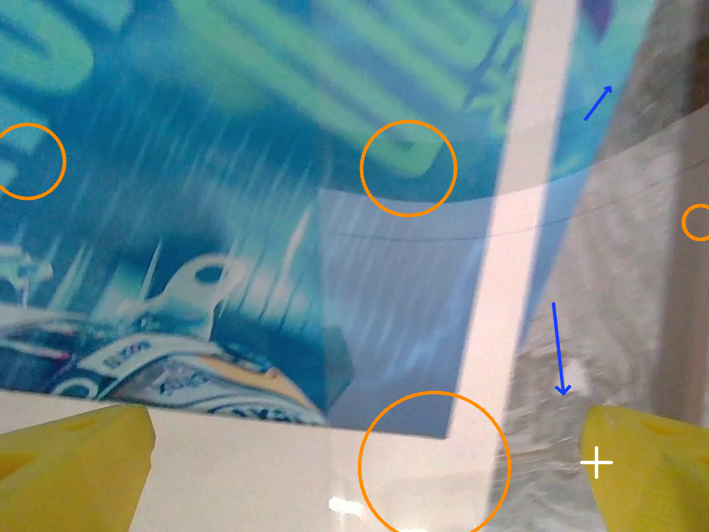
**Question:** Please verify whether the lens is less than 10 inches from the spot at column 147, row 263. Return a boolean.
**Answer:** true

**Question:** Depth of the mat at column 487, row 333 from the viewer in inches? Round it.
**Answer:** 7 inches

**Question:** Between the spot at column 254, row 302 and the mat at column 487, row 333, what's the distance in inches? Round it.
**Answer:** 4 inches

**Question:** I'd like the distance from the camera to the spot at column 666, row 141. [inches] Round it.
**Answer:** 9 inches

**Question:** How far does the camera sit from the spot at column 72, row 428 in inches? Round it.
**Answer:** 3 inches

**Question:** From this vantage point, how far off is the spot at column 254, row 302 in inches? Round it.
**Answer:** 6 inches

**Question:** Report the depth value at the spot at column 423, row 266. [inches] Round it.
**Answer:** 7 inches

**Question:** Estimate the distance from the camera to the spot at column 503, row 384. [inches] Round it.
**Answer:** 7 inches

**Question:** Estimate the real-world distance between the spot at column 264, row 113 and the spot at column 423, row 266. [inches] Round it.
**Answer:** 3 inches

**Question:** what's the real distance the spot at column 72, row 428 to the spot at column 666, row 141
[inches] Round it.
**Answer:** 11 inches

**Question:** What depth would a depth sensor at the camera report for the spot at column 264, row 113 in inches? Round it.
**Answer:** 6 inches

